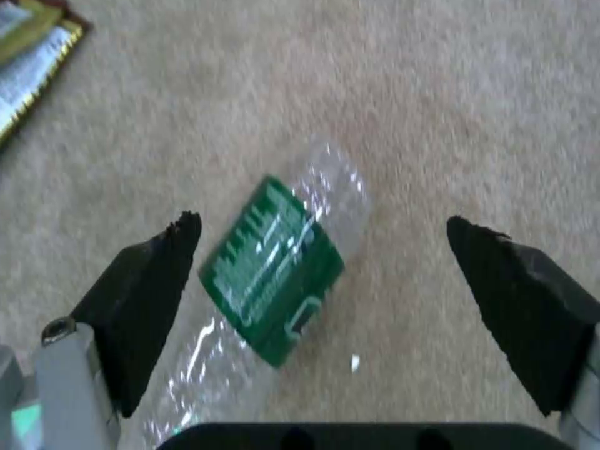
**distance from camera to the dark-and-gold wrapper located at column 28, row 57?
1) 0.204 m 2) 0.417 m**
1

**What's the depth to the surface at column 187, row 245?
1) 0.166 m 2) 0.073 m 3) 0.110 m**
3

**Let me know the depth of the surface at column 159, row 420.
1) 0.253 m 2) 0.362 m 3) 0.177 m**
3

